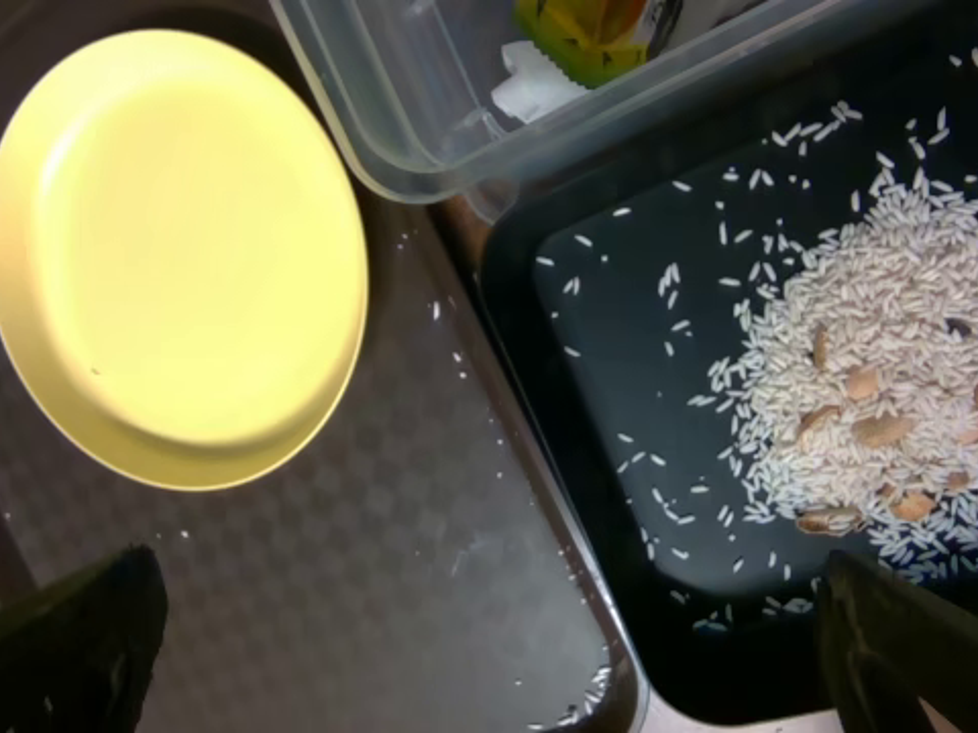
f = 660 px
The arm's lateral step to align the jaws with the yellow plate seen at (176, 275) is 13.4 centimeters left.
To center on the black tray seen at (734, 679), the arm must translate right.
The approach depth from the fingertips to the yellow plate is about 20.4 centimeters.
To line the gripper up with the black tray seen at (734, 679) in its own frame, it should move 9.5 centimeters right and 13.9 centimeters down.
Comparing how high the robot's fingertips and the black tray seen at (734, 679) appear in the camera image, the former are higher.
